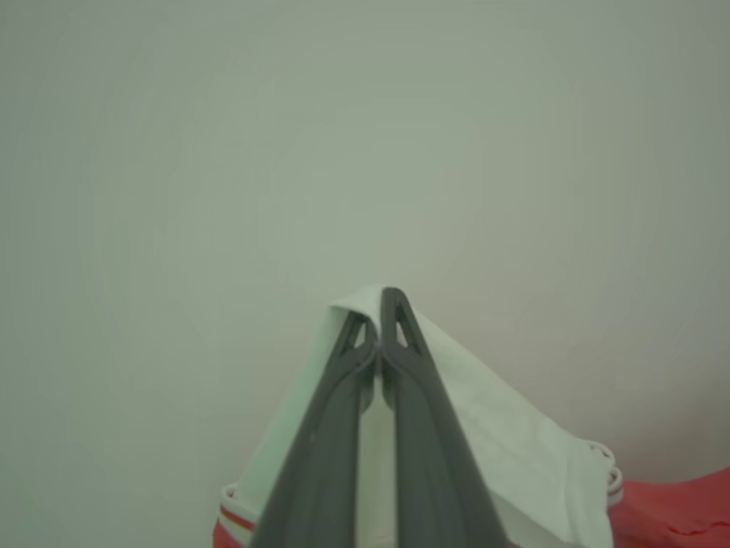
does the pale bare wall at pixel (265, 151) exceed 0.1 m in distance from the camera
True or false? True
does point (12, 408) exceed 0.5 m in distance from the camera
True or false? False
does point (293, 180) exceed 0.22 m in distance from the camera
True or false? True
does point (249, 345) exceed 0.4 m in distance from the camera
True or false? False
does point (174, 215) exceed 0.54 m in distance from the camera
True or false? False
